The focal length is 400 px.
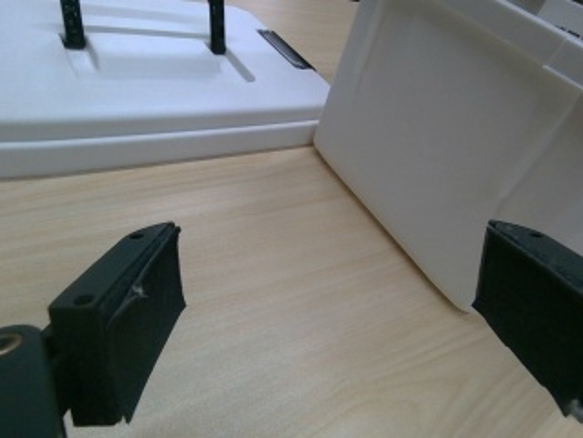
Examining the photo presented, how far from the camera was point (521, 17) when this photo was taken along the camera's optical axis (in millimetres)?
161

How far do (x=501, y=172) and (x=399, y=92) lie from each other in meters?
0.070

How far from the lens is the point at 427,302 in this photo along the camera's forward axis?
0.224 meters

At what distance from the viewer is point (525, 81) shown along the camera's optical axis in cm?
16.6

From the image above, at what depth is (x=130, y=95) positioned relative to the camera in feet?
0.746

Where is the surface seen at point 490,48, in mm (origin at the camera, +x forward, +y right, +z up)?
(174, 88, 75)

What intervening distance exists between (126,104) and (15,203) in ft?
0.249

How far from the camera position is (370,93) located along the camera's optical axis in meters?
0.234

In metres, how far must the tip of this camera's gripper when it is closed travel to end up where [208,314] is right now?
0.089

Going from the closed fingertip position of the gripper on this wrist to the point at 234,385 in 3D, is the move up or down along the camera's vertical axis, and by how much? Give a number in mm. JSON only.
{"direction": "down", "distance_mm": 60}

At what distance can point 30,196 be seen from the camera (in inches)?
7.72

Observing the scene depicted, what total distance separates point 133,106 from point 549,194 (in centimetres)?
21.2

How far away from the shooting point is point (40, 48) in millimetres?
237

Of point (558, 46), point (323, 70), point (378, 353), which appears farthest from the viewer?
point (323, 70)

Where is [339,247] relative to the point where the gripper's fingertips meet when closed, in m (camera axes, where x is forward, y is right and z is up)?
(0.121, 0.019, -0.009)

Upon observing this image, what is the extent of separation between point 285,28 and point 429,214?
33.5 centimetres

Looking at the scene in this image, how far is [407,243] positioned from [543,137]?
3.75 inches

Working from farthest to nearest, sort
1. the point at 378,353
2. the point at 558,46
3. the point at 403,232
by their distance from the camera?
the point at 403,232 → the point at 378,353 → the point at 558,46

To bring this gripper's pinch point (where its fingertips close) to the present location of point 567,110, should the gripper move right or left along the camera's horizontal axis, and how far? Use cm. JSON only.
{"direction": "right", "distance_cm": 10.0}

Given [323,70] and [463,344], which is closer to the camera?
[463,344]

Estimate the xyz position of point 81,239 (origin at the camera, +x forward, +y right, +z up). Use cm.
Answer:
(18.8, -10.0, -1.0)

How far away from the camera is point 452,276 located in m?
0.218

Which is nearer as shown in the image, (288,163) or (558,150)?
(558,150)

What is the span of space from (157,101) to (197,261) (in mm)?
101

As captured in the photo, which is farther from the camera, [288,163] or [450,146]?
[288,163]

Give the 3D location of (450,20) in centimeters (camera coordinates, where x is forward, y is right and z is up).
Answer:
(18.5, 7.5, 9.3)

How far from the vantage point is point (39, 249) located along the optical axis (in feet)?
0.584
